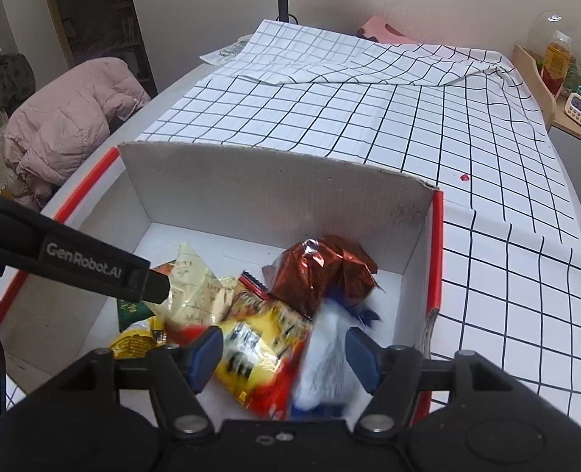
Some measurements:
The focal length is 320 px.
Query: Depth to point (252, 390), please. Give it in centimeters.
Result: 17 centimeters.
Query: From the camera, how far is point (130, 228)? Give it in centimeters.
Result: 30 centimeters.
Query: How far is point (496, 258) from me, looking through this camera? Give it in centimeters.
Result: 29 centimeters.
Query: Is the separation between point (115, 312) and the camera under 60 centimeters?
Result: Yes.
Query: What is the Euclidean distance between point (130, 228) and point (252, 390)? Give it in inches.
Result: 9 inches.
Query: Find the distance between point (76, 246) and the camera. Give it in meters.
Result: 0.09 meters.
